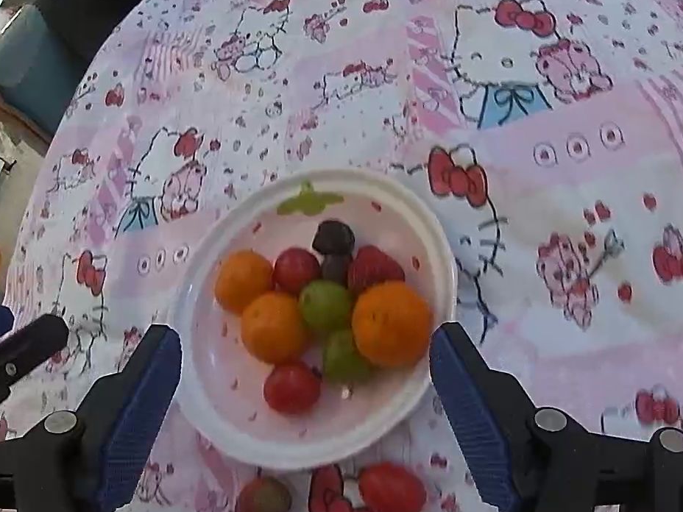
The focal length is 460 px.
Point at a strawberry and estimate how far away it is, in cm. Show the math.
Pixel: (375, 268)
Edge pixels: (347, 274), (395, 260)
Apparent size = sqrt((395 - 347)^2 + (274 - 260)^2) = 50 px
Actual size: about 2.9 cm
Distance from the camera = focal length * actual size / apparent size = 460 * 2.9 / 50 = 26.7 cm
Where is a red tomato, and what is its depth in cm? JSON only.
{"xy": [392, 491], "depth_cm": 18.8}
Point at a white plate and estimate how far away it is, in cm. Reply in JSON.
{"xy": [216, 392], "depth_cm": 28.3}
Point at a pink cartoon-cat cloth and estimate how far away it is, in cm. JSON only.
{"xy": [581, 79], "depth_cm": 24.9}
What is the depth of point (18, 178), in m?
2.241
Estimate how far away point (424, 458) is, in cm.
20.6
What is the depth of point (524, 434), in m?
0.071
